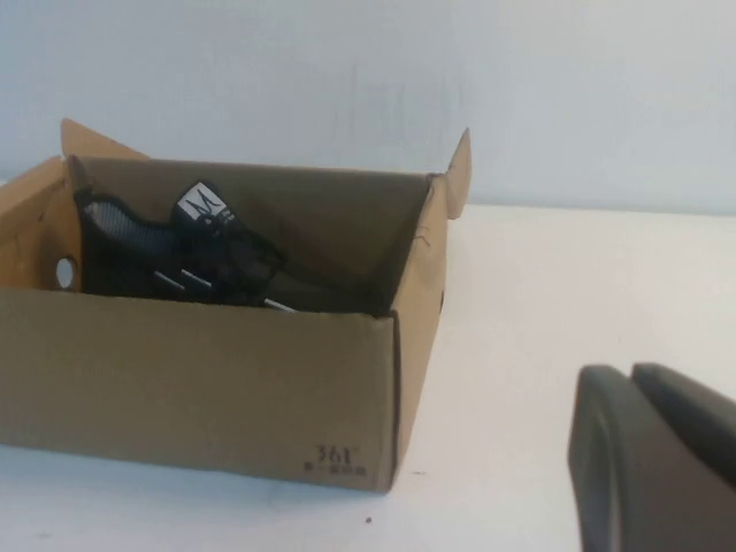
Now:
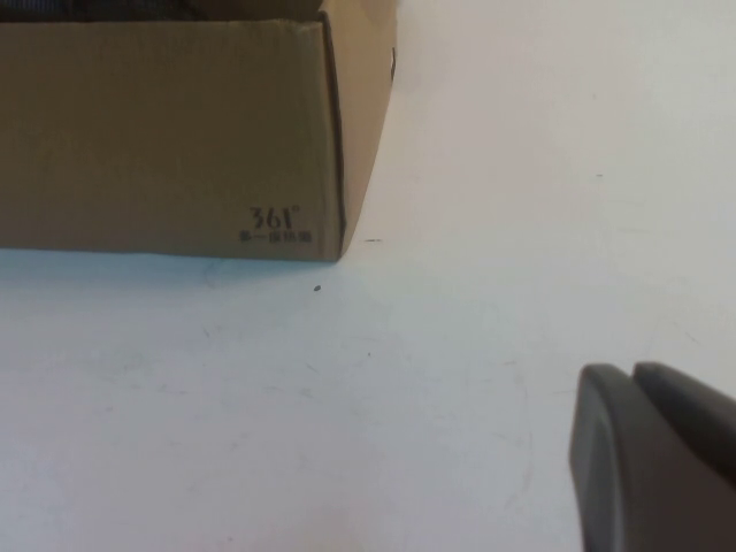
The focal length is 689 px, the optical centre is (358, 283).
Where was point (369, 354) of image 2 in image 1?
out of view
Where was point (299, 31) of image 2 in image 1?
[375, 325]
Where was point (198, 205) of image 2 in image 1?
[272, 437]
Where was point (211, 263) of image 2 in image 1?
[275, 485]
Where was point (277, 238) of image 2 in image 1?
[336, 470]
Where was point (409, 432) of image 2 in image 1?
out of view
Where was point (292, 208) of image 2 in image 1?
[352, 448]
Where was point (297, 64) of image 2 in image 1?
[370, 346]
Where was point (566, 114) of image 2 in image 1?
[593, 356]
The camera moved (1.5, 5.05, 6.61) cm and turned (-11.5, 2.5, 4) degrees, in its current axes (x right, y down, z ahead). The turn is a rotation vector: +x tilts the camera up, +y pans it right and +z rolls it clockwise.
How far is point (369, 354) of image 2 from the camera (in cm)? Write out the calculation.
Match in image 1: out of view, so can't triangulate
Depth ≈ 31.0 cm
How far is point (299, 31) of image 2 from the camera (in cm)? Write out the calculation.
Match in image 1: (375, 325)
Lens distortion: small
Corrected for the turn = (375, 325) rotated by (11.5, -2.5, -4) degrees = (343, 186)
Disparity in y = 186 − 31 = 155 px
Pixels from centre = 186 − 283 = -97 px
Depth = (focal length × move down − pixels from centre × move ahead) ÷ disparity = (689 × 5.05 − (-97) × 6.61) ÷ 155 = (3479.45 − (-641.17)) ÷ 155 = 4120.62 ÷ 155 = 26.6 cm
